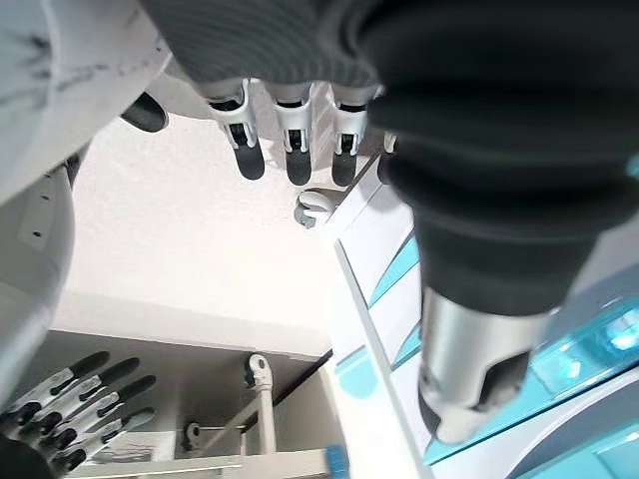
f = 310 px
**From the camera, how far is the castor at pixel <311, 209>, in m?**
It's roughly 0.798 m from the lens.

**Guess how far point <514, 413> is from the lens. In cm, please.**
About 31.7 cm.

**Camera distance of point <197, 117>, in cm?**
Point <197, 117> sits about 67.6 cm away.

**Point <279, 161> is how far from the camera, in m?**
Roughly 0.785 m from the viewpoint.

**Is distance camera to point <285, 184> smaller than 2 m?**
Yes.

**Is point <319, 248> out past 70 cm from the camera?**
Yes.

